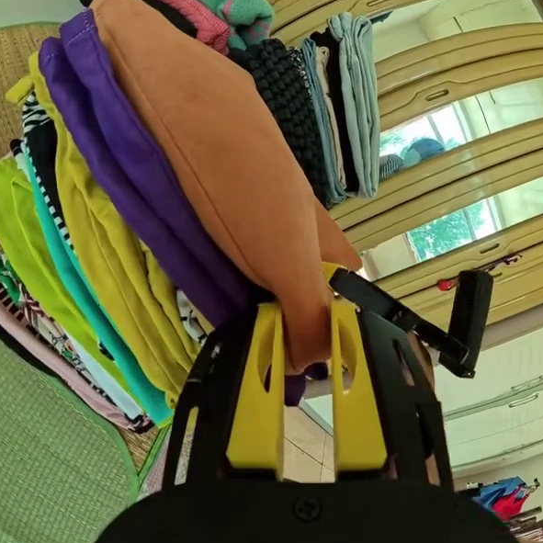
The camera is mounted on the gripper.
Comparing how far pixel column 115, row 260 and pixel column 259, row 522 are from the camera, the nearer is pixel column 259, row 522.
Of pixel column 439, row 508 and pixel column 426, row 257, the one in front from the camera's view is pixel column 439, row 508.
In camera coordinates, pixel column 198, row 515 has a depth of 39 millimeters.
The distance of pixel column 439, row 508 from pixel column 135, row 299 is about 230 millimeters.
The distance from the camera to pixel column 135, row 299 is 203 millimeters.
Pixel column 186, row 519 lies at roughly 39 millimeters from the camera.
